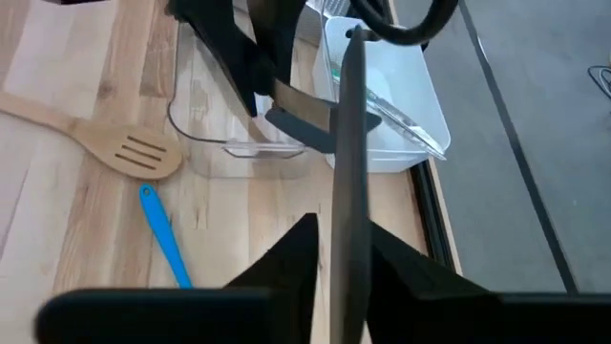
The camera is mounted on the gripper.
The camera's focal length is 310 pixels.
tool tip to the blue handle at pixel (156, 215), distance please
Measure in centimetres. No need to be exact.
27 cm.
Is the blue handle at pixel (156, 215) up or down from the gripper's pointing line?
Down.
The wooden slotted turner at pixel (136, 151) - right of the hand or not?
No.
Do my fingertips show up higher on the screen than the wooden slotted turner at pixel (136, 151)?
No.
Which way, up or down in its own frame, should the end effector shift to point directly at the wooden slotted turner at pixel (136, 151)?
Down.
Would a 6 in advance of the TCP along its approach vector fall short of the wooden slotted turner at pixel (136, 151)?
Yes.
